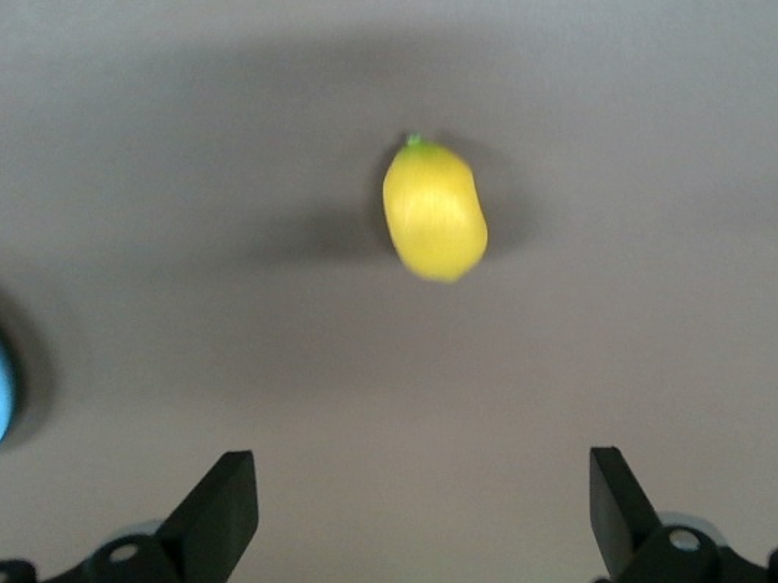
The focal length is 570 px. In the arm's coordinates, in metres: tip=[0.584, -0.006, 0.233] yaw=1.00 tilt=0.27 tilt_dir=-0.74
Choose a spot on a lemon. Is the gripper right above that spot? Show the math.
Lemon: pixel (436, 223)
Going straight down, the gripper lands at: (454, 230)
Gap right in the image ≈ -0.011 m
Gap up in the image ≈ 0.004 m
Image right, in the arm's axes = (cos(yaw), sin(yaw)) = (cos(1.00), sin(1.00)) = (0.540, 0.841)
Image up, in the arm's axes = (-sin(yaw), cos(yaw)) = (-0.841, 0.540)
Move = gap right · image right + gap up · image up = -0.011 · (0.540, 0.841) + 0.004 · (-0.841, 0.540) = (-0.009, -0.007) m
Goal = tip + move = (0.584, -0.006) + (-0.009, -0.007) = (0.575, -0.013) m
Distance to move = √((-0.009)² + (-0.007)²) = 0.011 m
Lined up (within 0.02 m)? 0.011 < 0.02, so yes
